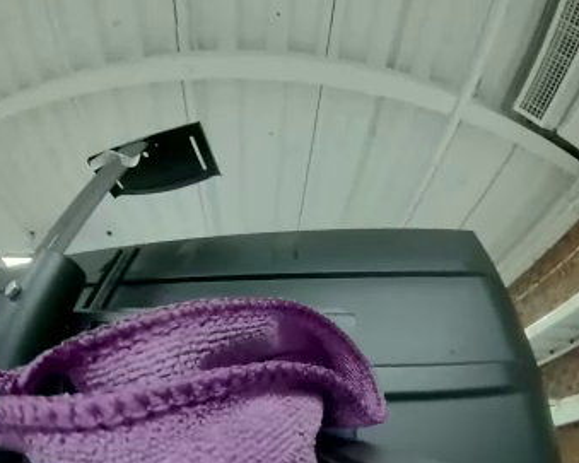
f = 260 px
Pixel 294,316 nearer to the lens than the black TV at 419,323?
Yep

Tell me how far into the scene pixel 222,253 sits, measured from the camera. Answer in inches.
14.2in

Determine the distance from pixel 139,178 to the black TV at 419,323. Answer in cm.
53.7cm

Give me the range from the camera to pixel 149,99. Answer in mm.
1362mm

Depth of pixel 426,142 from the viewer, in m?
1.475m

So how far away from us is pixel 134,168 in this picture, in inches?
18.4in

